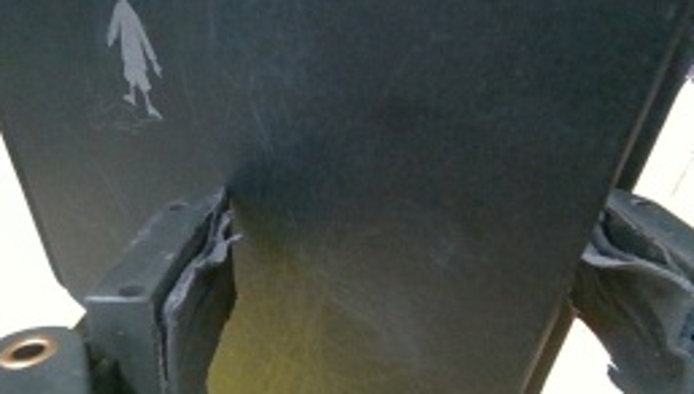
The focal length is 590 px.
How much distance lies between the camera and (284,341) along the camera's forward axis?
0.432ft

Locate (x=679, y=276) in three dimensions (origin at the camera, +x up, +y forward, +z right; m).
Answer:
(-0.010, 0.071, 0.041)

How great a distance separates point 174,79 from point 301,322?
0.056 meters

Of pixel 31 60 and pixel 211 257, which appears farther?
pixel 31 60

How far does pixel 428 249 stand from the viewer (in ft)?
0.318

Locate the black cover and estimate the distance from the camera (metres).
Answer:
(349,63), 0.089 metres

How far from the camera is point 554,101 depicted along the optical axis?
74mm

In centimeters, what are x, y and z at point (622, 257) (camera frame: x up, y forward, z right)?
(-0.8, 8.1, 3.8)

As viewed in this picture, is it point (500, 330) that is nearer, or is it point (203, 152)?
point (500, 330)

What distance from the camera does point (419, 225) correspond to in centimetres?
9.6

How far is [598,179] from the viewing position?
0.249ft

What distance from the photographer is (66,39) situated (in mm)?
129

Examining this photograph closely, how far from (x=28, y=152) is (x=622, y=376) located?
0.523 ft

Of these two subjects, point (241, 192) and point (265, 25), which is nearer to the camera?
point (265, 25)

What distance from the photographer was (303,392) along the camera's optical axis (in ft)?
0.448

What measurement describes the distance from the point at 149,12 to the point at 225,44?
1.9 cm

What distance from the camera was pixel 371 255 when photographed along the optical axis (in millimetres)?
104

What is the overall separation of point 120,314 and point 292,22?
5.1cm
